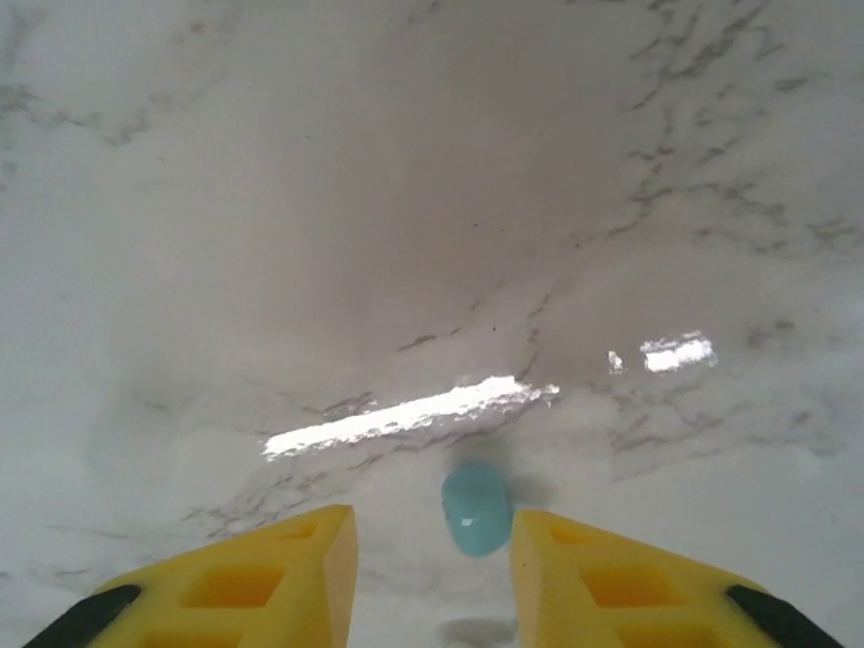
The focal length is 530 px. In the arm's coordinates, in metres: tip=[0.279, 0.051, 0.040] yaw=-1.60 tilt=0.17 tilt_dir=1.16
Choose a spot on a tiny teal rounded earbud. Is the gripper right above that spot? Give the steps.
Tiny teal rounded earbud: pixel (478, 509)
Going straight down, the gripper lands at: (456, 429)
Gap right in the picture ≈ 0.006 m
Gap up in the picture ≈ -0.013 m
Picture right, in the arm's axes = (cos(yaw), sin(yaw)) = (cos(-1.60), sin(-1.60)) = (-0.029, -1.000)
Picture up, in the arm's axes = (-sin(yaw), cos(yaw)) = (1.000, -0.029)
Move = gap right * picture right + gap up * picture up = 0.006 * (-0.029, -1.000) + (-0.013) * (1.000, -0.029) = (-0.013, -0.006) m
Target = tip + move = (0.279, 0.051) + (-0.013, -0.006) = (0.266, 0.045) m
Length of the move = sqrt((-0.013)^2 + (-0.006)^2) = 0.014 m
Lined up (within 0.02 m)? 0.014 < 0.02, so yes
